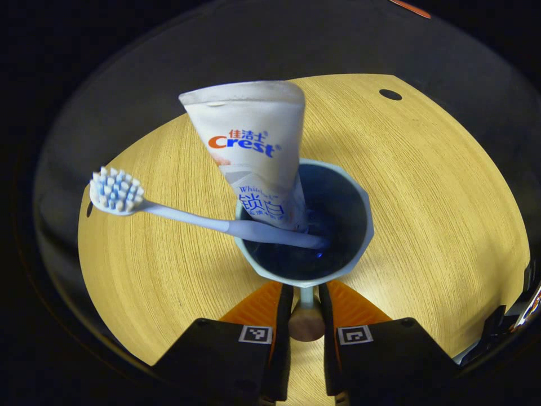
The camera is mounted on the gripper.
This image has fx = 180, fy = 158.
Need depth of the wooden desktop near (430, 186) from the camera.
0.176 m
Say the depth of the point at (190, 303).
0.197 m
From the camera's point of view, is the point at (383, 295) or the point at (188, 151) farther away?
the point at (188, 151)
